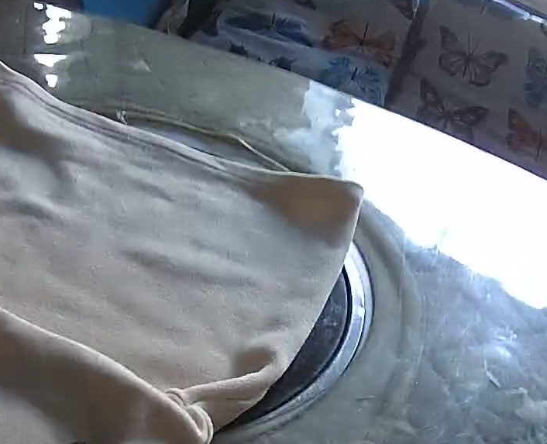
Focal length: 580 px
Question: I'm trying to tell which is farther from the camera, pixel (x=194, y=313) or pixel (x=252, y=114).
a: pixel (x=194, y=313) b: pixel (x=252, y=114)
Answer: b

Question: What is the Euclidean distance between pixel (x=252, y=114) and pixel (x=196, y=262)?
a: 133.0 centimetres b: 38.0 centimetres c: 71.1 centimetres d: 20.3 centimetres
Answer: d

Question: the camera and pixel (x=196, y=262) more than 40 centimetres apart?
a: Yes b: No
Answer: b

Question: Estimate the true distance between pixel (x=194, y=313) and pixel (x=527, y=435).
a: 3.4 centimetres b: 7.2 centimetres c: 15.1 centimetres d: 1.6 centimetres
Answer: c

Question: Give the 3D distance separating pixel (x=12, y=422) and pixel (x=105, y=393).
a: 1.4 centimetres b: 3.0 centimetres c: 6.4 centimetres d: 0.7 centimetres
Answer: b

